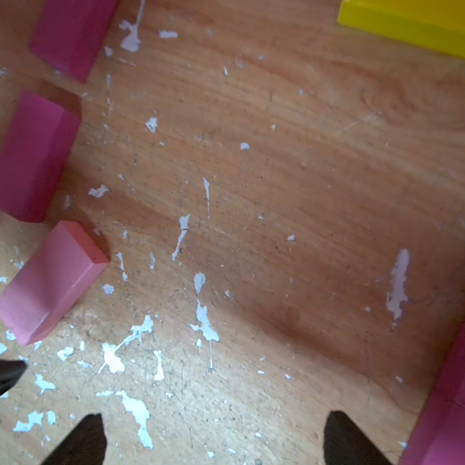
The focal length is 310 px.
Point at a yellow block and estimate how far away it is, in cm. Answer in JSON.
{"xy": [450, 16], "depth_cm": 12.1}
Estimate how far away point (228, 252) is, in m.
0.158
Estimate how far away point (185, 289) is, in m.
0.164
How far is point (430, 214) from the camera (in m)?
0.135
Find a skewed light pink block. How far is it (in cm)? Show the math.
Location: (68, 263)
Endpoints: (9, 329), (89, 236)
Apparent span = √((89 - 9)² + (329 - 236)²) = 123 px
Actual span ≈ 6.5 cm
Depth = focal length × actual span / apparent span = 310 × 6.5 / 123 = 16.4 cm
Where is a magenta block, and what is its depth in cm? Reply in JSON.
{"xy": [80, 3], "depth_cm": 15.9}
